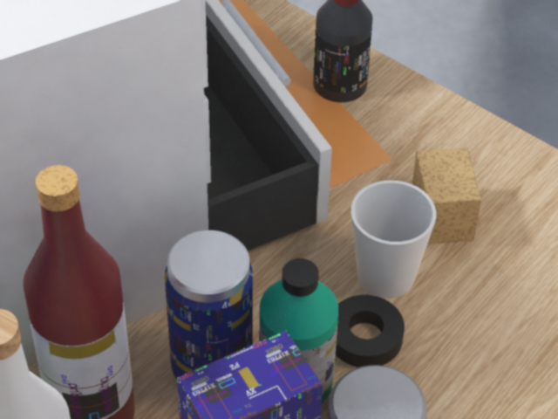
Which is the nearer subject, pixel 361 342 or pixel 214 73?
pixel 361 342

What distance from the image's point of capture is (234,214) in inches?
51.14

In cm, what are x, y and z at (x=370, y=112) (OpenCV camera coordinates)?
(9.8, -10.3, 149.2)

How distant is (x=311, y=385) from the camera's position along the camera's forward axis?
1073mm

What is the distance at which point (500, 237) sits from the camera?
1379 millimetres

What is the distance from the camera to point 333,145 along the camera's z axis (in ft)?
4.785

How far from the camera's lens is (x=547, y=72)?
291.8cm

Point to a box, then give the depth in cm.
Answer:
[449,193], 133.4 cm

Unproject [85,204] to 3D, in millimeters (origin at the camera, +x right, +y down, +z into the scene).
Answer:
(-160, -4, 1160)

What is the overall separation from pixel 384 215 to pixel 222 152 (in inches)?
7.86

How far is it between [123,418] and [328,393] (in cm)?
18.3

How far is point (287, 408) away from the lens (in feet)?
3.517

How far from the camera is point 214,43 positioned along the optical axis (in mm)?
1428

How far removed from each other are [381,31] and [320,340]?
1895mm

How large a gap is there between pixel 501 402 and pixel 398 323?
0.117 metres

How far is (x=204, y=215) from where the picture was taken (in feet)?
4.089

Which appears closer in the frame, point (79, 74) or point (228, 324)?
point (79, 74)

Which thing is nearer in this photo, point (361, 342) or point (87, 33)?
point (87, 33)
